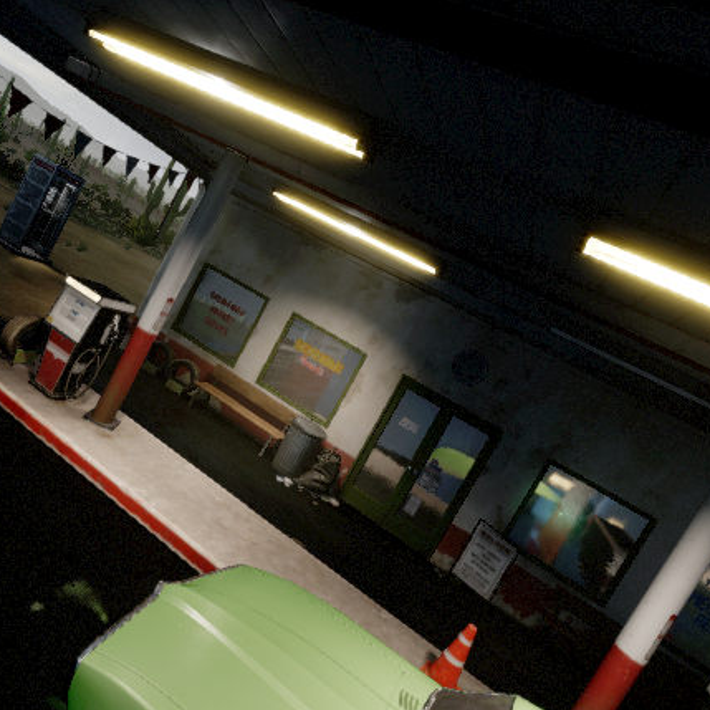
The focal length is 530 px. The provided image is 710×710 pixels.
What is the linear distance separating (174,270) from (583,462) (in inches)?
266

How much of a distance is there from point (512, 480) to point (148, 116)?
28.2ft

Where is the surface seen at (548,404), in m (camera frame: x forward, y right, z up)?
(8.74, 3.12, -0.80)

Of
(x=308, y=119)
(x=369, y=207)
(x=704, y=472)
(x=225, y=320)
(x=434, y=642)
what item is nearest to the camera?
(x=308, y=119)

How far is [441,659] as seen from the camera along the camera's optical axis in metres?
5.30

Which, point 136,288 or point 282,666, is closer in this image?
point 282,666

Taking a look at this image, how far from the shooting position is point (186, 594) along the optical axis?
3.42 meters

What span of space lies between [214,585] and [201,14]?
3937 millimetres

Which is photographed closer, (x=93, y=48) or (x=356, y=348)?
(x=93, y=48)

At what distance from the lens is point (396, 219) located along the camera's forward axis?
5.68 meters

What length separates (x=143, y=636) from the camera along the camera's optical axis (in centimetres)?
294

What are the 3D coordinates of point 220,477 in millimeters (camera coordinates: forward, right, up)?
(7741, -1994, -1808)

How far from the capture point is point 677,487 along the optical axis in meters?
8.12

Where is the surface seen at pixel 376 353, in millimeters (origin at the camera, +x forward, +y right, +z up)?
(9643, 372, 31)

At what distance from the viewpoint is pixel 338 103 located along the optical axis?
3805 millimetres

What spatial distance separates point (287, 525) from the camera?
7.41 metres

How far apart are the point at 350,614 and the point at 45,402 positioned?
177 inches

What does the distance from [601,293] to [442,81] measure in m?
3.02

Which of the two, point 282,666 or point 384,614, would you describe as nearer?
point 282,666

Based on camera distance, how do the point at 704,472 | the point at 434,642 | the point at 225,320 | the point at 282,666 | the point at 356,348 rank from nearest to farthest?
the point at 282,666 → the point at 434,642 → the point at 704,472 → the point at 356,348 → the point at 225,320

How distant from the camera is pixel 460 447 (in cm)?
916

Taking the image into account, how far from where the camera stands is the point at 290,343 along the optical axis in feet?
33.5

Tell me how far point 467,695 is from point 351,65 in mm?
4089
